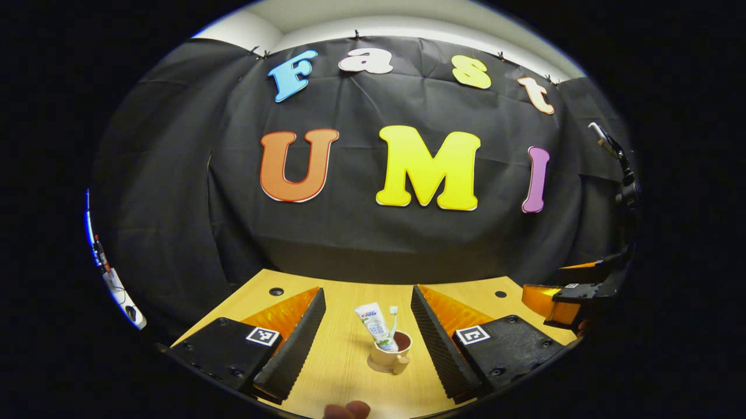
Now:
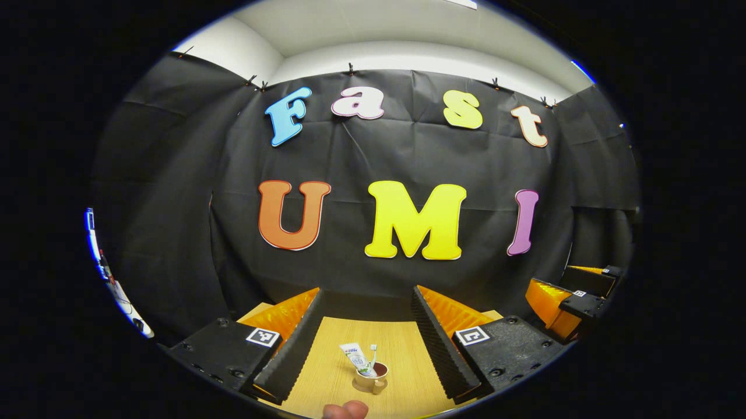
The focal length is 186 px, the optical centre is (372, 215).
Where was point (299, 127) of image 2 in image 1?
[305, 82]
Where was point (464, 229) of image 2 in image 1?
[479, 179]
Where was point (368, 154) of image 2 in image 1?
[378, 102]
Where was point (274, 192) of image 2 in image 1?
[277, 143]
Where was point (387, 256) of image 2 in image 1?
[400, 204]
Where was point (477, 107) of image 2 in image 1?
[484, 71]
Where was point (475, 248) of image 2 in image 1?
[491, 199]
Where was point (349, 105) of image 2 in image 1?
[357, 62]
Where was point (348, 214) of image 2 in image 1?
[358, 160]
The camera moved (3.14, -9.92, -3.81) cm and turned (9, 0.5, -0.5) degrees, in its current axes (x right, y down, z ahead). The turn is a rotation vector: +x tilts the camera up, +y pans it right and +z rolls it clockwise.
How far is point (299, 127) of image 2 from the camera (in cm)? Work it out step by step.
Match in image 1: (305, 82)
Lens distortion: too large to triangulate
Depth by eye ≈ 62.9 cm
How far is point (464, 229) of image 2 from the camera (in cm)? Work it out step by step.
Match in image 1: (479, 179)
Lens distortion: too large to triangulate
Depth by eye ≈ 58.7 cm
